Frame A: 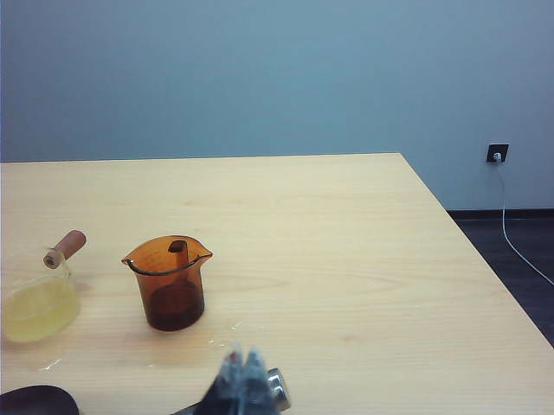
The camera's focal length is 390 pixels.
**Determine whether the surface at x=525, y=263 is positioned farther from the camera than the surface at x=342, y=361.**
yes

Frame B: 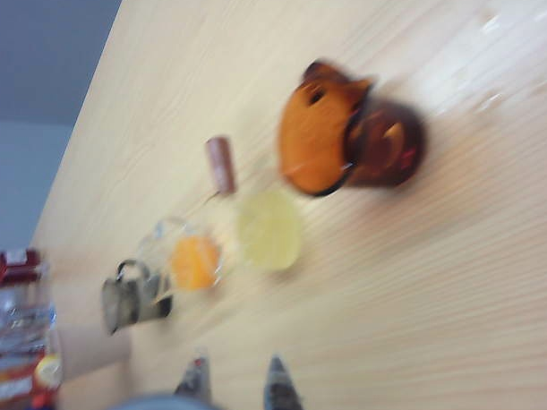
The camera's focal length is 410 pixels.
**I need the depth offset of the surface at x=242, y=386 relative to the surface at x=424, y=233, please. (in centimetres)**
14.1

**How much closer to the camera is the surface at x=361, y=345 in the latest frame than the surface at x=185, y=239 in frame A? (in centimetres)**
9.0

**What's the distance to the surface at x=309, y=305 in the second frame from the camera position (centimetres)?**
29.5

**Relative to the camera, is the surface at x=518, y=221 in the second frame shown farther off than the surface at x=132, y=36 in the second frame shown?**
no

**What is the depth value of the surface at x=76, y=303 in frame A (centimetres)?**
35.5

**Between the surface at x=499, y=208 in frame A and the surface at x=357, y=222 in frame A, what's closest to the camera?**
surface at x=357, y=222 in frame A

